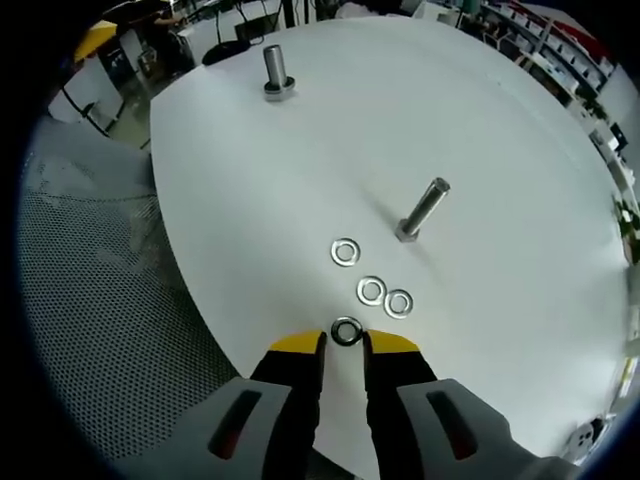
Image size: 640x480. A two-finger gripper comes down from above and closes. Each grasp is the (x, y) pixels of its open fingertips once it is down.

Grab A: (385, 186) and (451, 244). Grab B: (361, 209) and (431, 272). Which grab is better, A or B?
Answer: A

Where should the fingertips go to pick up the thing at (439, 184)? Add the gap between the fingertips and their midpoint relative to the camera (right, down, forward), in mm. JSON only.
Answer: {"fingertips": [[404, 204], [437, 219]], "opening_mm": 22, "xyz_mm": [52, -16, 119]}

